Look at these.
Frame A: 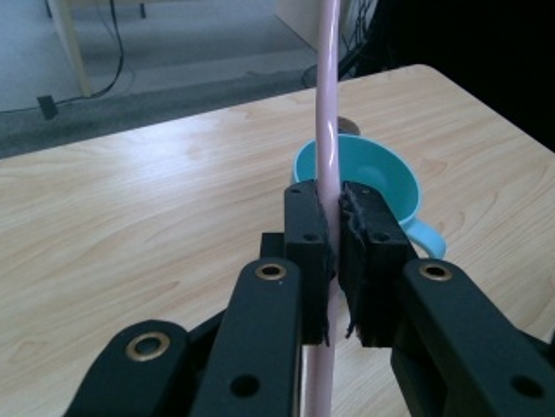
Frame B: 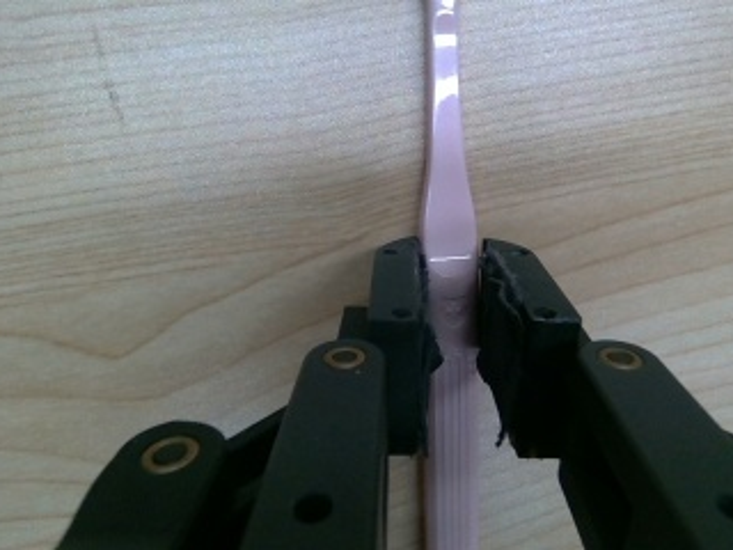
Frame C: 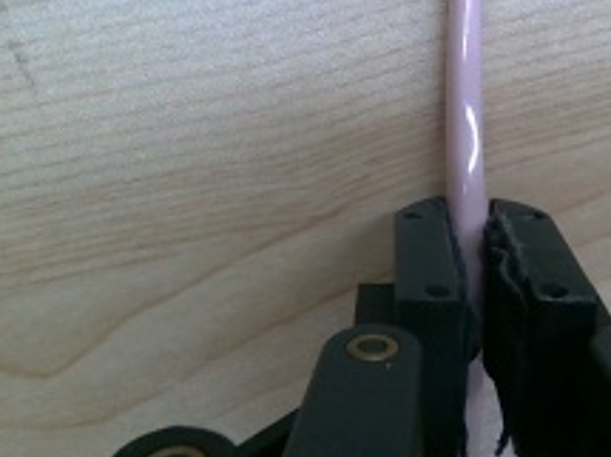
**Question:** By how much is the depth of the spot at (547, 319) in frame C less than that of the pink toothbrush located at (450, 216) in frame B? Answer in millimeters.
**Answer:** 27 millimetres

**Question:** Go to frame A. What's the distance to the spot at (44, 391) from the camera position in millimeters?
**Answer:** ~229 millimetres

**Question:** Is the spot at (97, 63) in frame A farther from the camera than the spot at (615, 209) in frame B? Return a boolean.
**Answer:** true

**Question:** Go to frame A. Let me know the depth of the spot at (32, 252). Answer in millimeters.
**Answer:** ~289 millimetres

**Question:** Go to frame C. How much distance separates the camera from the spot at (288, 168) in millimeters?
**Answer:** ~105 millimetres

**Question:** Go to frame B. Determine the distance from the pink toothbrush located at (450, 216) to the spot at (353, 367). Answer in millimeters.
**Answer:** ~43 millimetres

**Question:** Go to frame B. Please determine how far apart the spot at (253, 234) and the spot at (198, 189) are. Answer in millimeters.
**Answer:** ~14 millimetres

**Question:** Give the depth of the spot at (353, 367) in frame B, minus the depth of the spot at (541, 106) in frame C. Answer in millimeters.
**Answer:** -34 millimetres

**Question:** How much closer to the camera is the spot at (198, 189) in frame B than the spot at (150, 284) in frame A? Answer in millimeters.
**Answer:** 183 millimetres

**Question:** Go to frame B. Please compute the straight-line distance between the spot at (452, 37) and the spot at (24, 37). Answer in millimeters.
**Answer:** ~81 millimetres

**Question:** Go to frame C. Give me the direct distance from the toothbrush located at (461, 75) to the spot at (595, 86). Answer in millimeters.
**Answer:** ~24 millimetres

